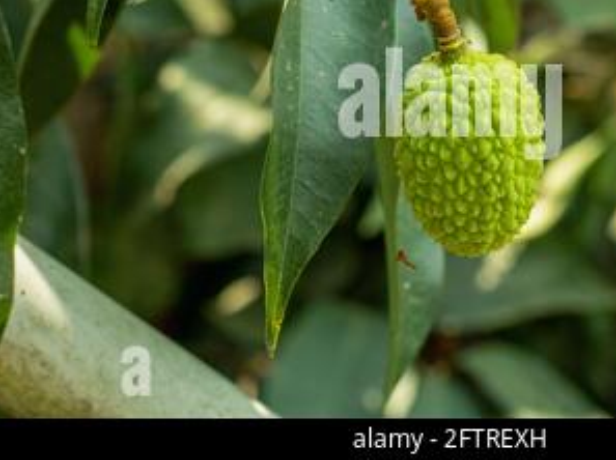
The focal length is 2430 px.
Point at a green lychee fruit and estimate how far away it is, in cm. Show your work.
Pixel: (469, 150)
Opposite edges: (465, 50), (476, 255)
Size in pixels = sqrt((476 - 465)^2 + (255 - 50)^2) = 205 px
Physical size: about 3.3 cm
Depth = focal length * physical size / size in pixels = 2430 * 3.3 / 205 = 39.1 cm
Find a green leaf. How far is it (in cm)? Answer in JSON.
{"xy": [405, 233], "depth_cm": 42.1}
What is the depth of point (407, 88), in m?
0.388
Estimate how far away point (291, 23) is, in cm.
36.6
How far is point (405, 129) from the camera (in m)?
0.387
